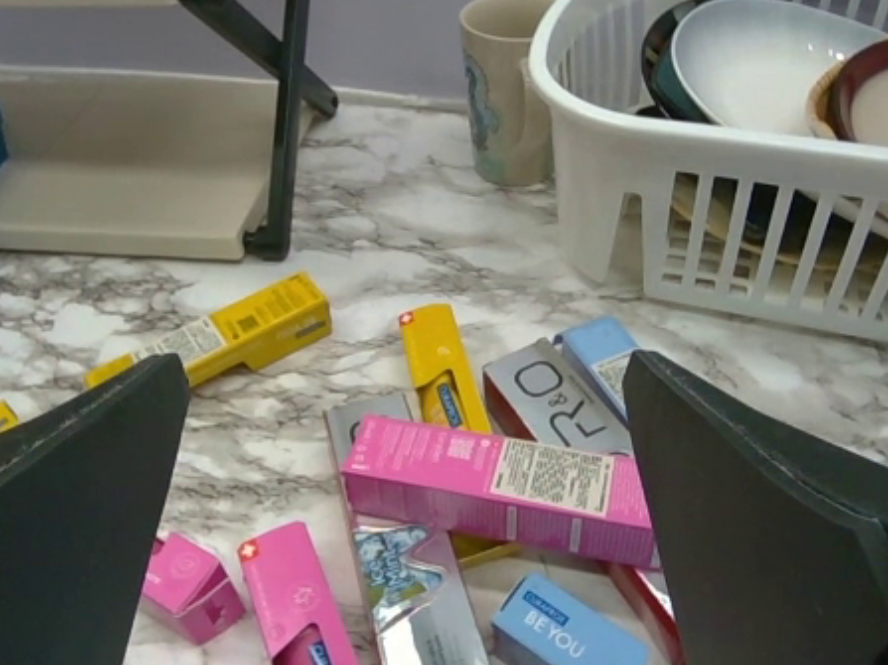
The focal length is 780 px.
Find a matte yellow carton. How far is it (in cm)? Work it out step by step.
Pixel: (283, 318)
Edges: (196, 320), (220, 372)
Size in pixels = √((220 - 196)² + (372 - 320)²) = 57 px
True size ≈ 3.9 cm
Distance = focal length · true size / size in pixels = 780 · 3.9 / 57 = 53.4 cm
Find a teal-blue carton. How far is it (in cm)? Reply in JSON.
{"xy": [561, 646], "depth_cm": 34.6}
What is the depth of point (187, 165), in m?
0.68
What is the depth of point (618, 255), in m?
0.54
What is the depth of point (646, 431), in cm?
13.4
